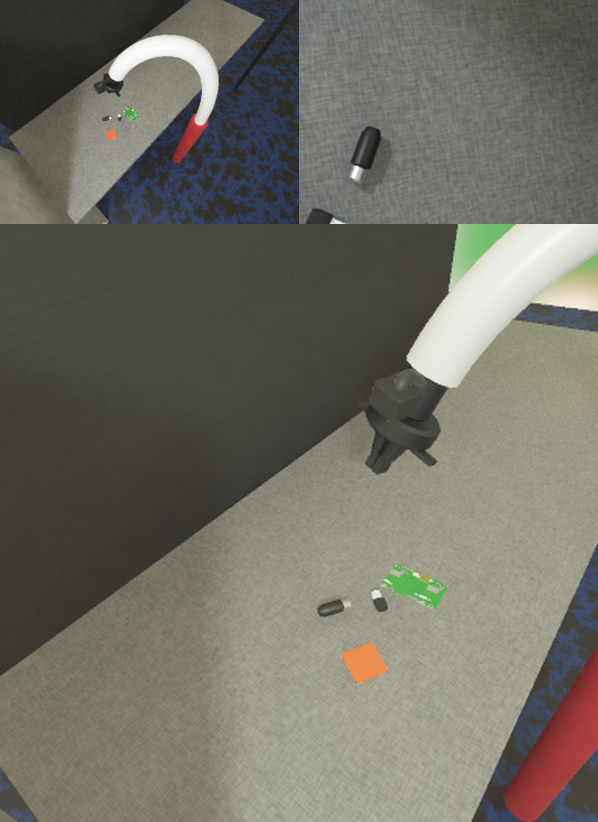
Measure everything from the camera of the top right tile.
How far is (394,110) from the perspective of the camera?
342mm

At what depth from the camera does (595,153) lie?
0.420 metres

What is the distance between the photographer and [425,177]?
0.343 meters

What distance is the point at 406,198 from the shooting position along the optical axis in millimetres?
332
